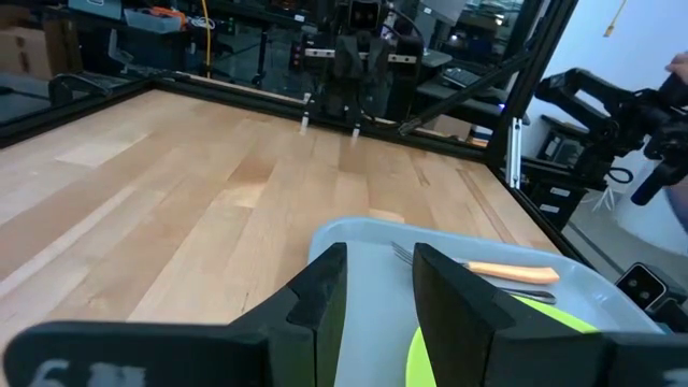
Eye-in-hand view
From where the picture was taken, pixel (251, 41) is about 374.6cm away.
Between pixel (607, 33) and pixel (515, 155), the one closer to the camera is pixel (515, 155).
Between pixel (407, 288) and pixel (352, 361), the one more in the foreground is pixel (352, 361).
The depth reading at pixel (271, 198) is 44.4cm.
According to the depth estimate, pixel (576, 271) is 41.7cm from the camera.
